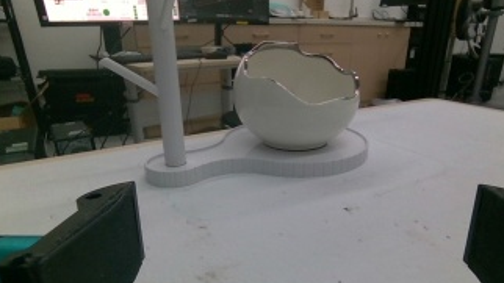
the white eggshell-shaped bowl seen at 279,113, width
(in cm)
roughly 12.4 centimeters
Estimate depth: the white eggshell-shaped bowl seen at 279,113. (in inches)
roughly 12.7 inches
